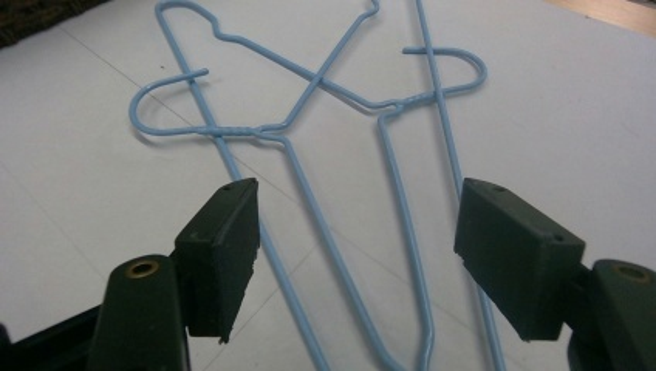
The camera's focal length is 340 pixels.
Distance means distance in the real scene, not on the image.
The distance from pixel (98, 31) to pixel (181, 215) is 19.7cm.
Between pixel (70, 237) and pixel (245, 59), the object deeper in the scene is pixel (245, 59).
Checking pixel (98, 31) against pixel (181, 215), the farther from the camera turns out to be pixel (98, 31).
